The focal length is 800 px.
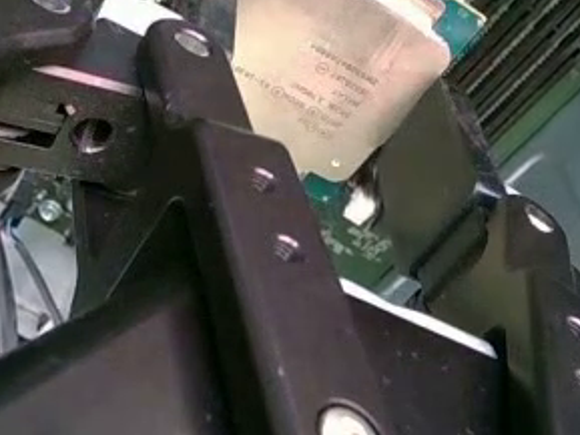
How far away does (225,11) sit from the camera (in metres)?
0.12

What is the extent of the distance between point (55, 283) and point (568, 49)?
0.692ft

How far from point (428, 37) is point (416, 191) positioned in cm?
2.8

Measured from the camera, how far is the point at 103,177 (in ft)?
0.35

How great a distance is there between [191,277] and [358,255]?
0.696ft

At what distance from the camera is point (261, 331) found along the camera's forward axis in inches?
2.69

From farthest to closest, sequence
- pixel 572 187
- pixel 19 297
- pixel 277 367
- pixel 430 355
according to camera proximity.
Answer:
1. pixel 19 297
2. pixel 572 187
3. pixel 430 355
4. pixel 277 367

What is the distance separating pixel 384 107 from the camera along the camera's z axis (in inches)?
6.04

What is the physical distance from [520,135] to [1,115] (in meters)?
0.19

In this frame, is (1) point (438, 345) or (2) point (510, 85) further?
(2) point (510, 85)

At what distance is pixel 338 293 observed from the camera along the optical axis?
0.08 meters

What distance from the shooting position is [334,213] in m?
0.28

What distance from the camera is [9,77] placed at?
93 mm

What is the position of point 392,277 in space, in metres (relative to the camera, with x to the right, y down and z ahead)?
(0.036, 0.021, 0.288)

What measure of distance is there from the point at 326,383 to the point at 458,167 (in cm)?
7.5

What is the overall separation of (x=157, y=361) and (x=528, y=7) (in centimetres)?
18.9

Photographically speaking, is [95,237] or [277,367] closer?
[277,367]

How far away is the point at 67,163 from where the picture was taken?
0.10 m

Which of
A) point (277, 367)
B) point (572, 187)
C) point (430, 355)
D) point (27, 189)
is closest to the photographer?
point (277, 367)

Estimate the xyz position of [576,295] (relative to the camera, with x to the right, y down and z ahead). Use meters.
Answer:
(0.037, 0.010, 0.105)

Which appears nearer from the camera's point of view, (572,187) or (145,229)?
(145,229)

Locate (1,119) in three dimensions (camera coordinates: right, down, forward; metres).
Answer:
(-0.036, -0.012, 0.098)

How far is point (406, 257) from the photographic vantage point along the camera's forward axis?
0.14m
